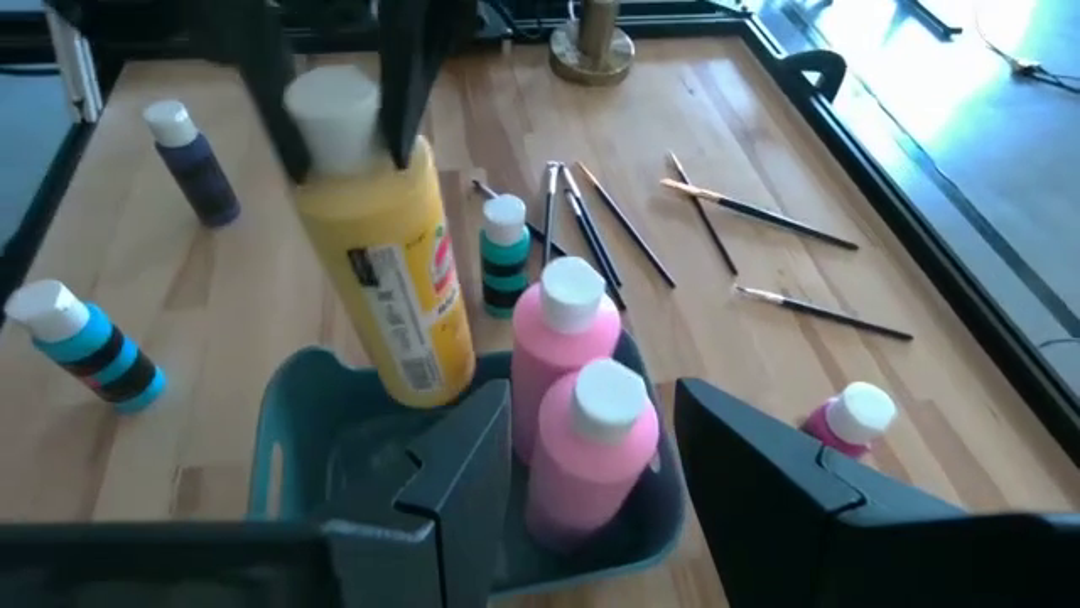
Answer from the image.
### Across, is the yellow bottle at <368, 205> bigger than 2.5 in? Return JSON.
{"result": false}

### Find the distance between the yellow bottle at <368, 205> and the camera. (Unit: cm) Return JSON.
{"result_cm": 17.1}

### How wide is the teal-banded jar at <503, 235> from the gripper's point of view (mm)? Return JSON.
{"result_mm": 31}

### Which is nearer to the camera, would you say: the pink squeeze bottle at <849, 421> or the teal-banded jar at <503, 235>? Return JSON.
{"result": "pink squeeze bottle"}

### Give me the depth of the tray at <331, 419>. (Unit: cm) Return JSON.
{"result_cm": 33.5}

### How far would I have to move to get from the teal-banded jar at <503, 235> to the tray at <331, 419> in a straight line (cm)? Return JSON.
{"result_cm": 15.6}

